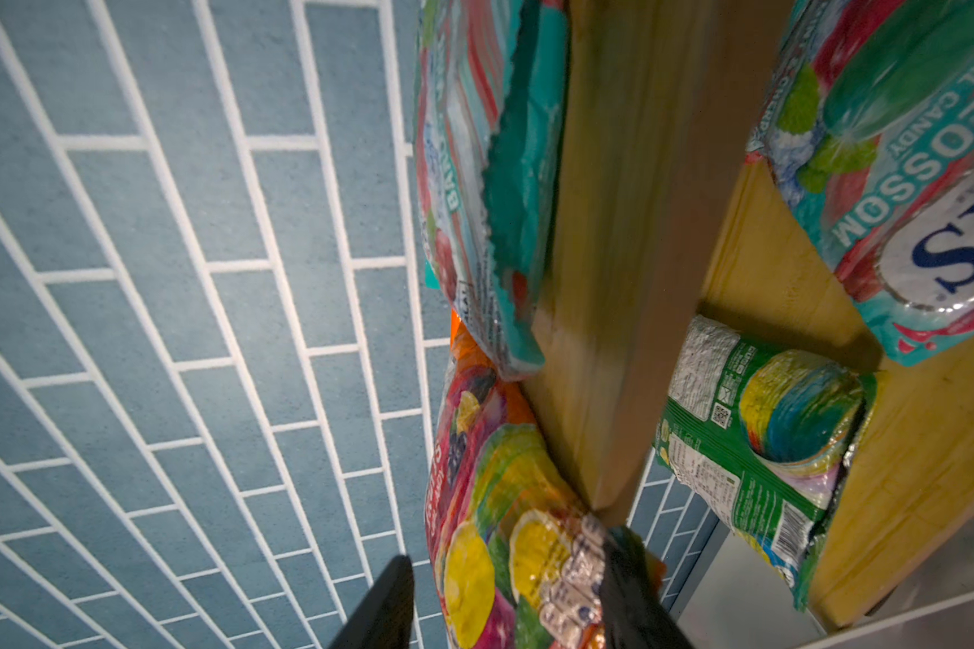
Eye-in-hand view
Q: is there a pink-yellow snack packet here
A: yes
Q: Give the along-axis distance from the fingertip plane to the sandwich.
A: no sandwich visible
